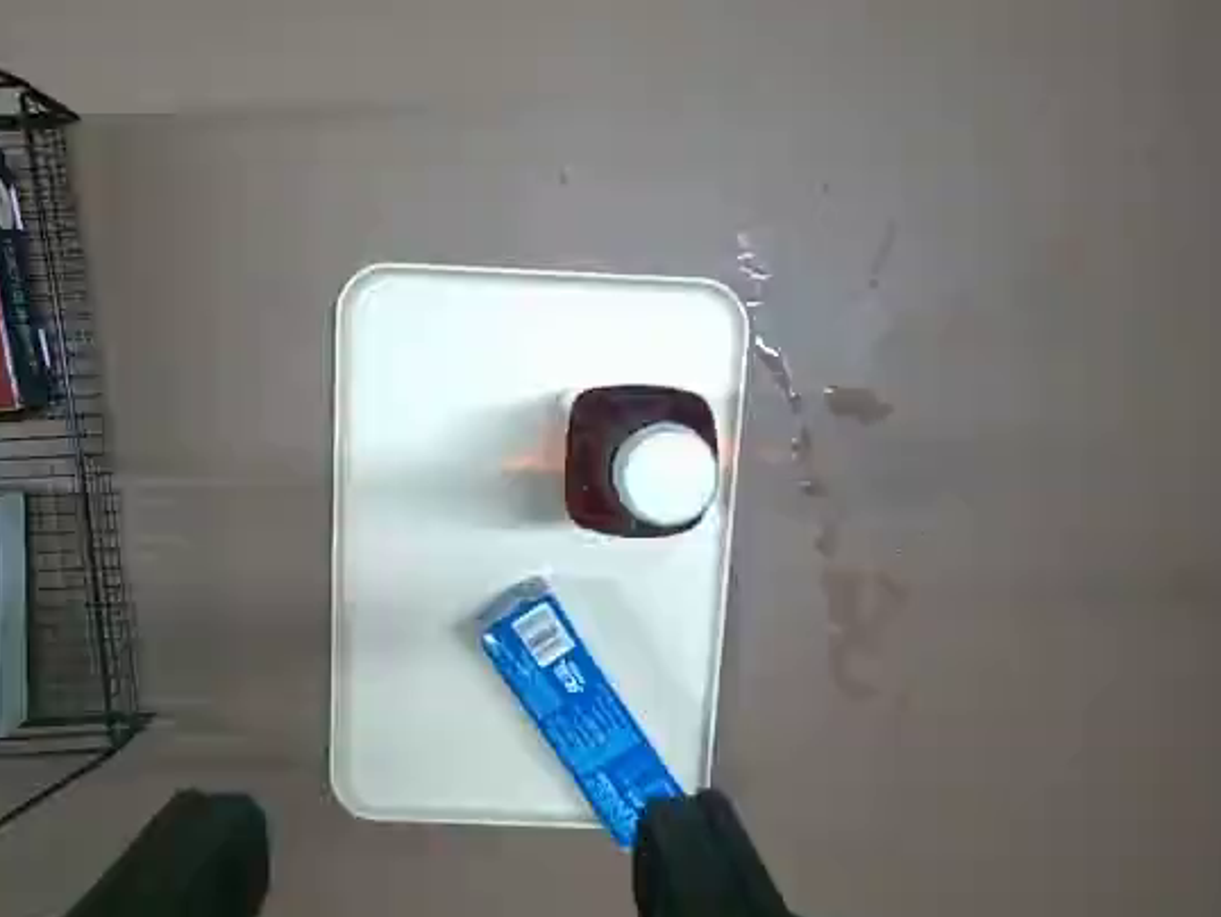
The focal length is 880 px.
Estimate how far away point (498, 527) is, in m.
0.591
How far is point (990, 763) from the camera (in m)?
0.626
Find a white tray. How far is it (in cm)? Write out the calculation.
Pixel: (459, 359)
Edges: (335, 541), (727, 552)
Size in pixels = sqrt((727 - 335)^2 + (552 - 541)^2) = 392 px
True size ≈ 26.5 cm
Distance from the camera = focal length * true size / size in pixels = 880 * 26.5 / 392 = 59.5 cm
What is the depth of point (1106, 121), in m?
0.556
